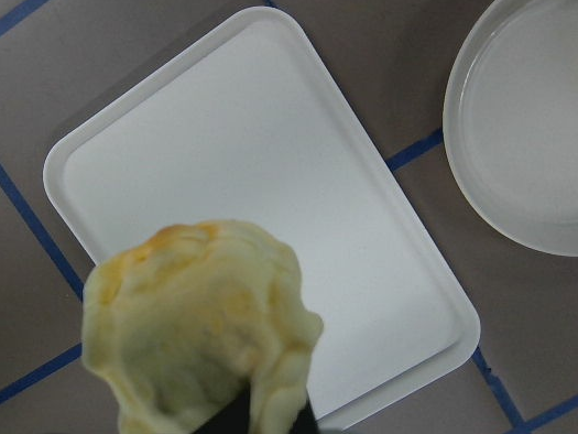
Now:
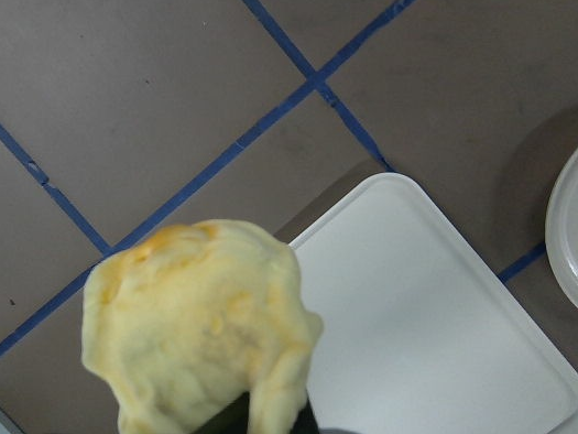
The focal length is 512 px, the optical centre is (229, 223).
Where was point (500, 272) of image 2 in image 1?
[390, 157]
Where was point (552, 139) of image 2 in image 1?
out of view
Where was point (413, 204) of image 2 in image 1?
[295, 55]
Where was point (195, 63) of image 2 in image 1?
out of view
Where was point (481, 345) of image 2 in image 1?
[356, 243]
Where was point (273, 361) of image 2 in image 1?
moved
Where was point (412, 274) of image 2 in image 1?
[284, 145]
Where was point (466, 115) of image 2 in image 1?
out of view
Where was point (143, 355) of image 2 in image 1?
moved
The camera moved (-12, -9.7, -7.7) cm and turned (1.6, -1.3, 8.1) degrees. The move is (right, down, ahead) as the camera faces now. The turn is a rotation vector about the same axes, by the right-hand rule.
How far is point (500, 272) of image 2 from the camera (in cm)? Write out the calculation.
Match in image 1: (390, 157)
Lens distortion: small
Corrected for the turn = (390, 157) rotated by (-1.6, 1.3, -8.1) degrees = (392, 148)
Parallax in y = 148 − 272 = -124 px
Pixels from centre = 148 − 223 = -75 px
Depth = (focal length × move down − pixels from centre × move ahead) / parallax = (512 × (-9.7) − (-75) × (-7.7)) / (-124) = (-4966.4 − 577.5) / (-124) = -5543.9 / (-124) = 44.7 cm
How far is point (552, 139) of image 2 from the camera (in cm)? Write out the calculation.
Match in image 1: out of view, so can't triangulate
Estimated depth ≈ 42.6 cm
